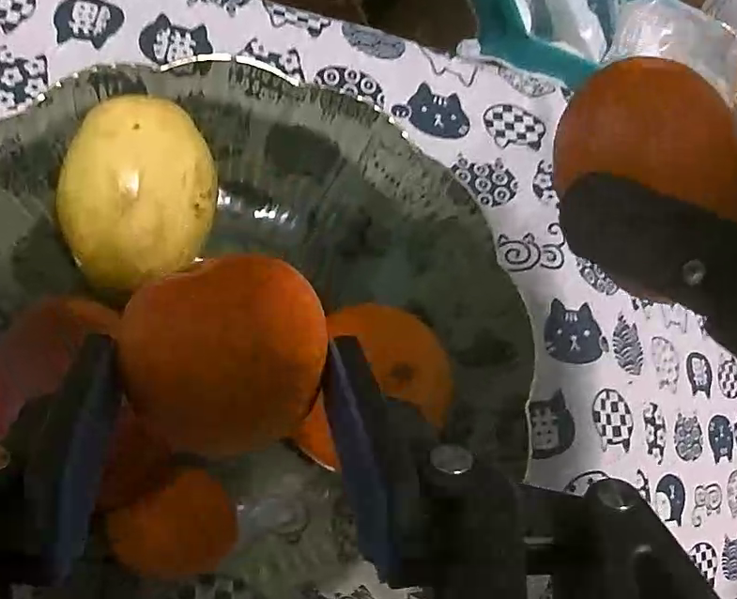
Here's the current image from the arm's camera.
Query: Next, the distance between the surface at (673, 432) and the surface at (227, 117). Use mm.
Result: about 324 millimeters
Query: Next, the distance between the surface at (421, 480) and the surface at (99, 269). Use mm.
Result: about 157 millimeters
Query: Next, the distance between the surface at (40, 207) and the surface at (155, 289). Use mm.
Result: about 156 millimeters
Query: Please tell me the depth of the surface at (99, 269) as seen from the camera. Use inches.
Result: about 7.6 inches
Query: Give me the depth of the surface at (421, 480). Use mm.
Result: about 82 millimeters
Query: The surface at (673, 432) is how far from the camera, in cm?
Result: about 32.3 centimeters
